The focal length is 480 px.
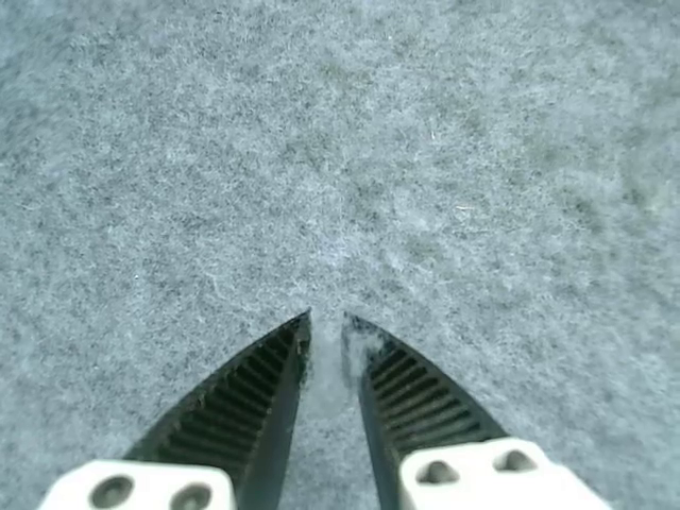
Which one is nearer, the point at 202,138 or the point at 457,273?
the point at 457,273

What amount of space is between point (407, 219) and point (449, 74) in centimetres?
5.2

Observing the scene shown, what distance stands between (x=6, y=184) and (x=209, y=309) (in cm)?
9.5

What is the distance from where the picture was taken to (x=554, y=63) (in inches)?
6.26

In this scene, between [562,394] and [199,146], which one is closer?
[562,394]

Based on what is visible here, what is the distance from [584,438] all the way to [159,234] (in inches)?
5.92

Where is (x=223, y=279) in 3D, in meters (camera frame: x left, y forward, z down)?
(0.040, 0.163, 0.008)

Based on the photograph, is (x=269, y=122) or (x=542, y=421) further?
(x=269, y=122)

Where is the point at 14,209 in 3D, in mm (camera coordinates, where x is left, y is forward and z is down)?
(121, 179, -17)

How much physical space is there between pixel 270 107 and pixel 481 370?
0.372ft

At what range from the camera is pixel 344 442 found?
0.148 metres

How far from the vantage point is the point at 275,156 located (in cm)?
16.8

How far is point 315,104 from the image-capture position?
0.169 metres

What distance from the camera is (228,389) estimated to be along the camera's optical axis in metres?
0.100

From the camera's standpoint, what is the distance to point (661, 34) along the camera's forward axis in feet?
0.511

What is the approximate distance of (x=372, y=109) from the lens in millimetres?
165

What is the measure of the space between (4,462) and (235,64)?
16.0 centimetres

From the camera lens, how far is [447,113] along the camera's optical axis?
161 mm

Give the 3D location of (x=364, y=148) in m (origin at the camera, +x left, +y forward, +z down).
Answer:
(-0.008, 0.163, -0.036)

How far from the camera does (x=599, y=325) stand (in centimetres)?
14.4

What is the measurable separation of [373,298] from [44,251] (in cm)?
12.1
